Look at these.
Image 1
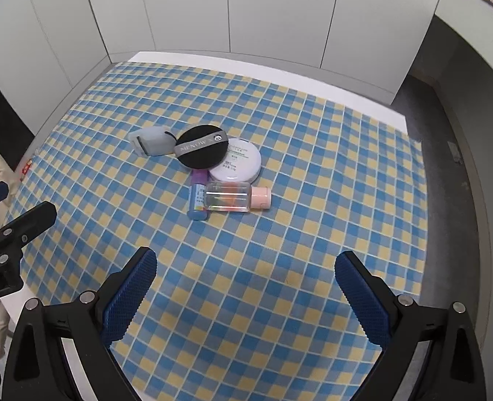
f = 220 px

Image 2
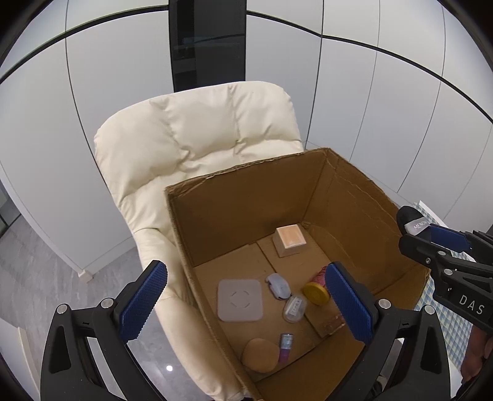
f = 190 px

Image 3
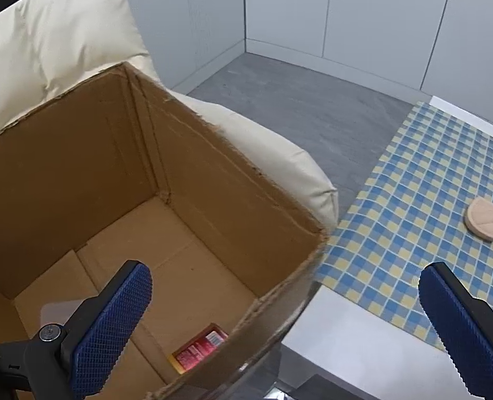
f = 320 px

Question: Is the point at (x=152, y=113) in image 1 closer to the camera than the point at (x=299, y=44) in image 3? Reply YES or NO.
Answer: YES

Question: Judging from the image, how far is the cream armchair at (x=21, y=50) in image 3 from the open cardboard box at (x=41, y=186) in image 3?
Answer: approximately 246 mm

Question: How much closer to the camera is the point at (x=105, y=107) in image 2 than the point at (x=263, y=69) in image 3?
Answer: 983 mm

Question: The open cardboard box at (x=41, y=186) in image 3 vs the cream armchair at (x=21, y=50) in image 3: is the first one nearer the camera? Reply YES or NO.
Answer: YES

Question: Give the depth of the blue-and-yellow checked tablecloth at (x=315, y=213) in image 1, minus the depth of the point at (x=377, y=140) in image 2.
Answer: -822 mm

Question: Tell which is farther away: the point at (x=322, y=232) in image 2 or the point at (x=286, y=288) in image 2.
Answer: the point at (x=322, y=232) in image 2

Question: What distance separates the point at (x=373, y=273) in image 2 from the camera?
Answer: approximately 289 mm

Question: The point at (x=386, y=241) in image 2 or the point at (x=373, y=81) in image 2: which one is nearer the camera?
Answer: the point at (x=386, y=241) in image 2

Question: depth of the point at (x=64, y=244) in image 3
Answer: approximately 380 mm

